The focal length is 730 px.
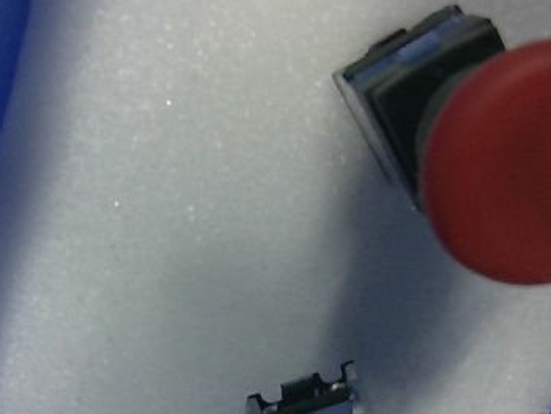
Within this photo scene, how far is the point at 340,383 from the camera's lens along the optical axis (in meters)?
0.174

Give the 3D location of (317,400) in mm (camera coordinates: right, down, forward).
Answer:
(10, 46, 170)

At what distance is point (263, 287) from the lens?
196mm

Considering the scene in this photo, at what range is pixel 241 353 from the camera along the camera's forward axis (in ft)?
0.656

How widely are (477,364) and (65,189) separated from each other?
0.122 m

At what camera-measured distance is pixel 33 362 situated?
198 mm

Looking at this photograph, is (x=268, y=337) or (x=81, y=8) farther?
(x=268, y=337)

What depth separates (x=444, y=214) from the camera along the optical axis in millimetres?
112

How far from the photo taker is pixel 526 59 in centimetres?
10.7

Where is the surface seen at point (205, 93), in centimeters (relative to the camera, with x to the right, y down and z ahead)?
(-1.7, -2.8, 18.3)

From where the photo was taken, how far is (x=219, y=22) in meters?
0.179

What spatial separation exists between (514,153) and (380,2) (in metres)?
0.083

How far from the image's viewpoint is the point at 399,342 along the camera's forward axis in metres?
0.202

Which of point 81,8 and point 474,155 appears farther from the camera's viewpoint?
point 81,8

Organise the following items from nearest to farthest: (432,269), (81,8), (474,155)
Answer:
(474,155) → (81,8) → (432,269)

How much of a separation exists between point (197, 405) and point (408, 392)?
0.060 m

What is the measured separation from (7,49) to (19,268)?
2.19 inches

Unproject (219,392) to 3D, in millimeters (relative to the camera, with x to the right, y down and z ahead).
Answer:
(-16, 52, 202)

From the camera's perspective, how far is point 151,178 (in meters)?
0.187

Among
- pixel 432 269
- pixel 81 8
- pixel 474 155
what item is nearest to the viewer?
pixel 474 155

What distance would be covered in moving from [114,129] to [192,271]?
1.65 inches

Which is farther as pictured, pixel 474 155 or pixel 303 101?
pixel 303 101

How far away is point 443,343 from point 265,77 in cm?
8.8
